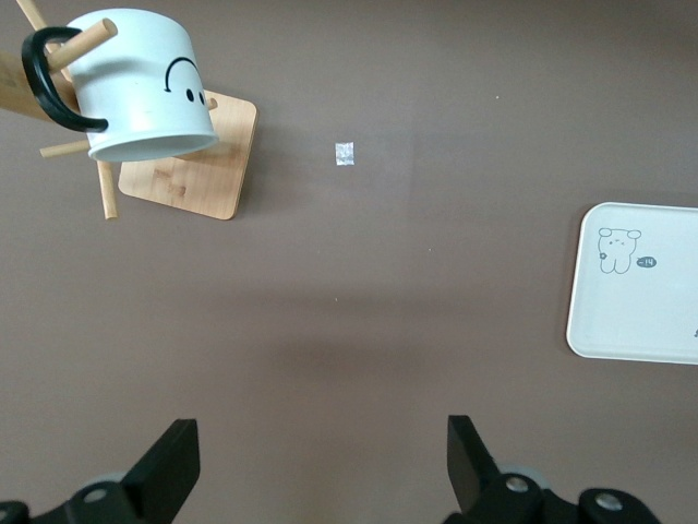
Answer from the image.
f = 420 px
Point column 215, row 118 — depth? 21.9 in or so.
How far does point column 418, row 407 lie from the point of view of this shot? 24.4 in from the camera.
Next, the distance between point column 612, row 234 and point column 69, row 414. I get 32.5 in.
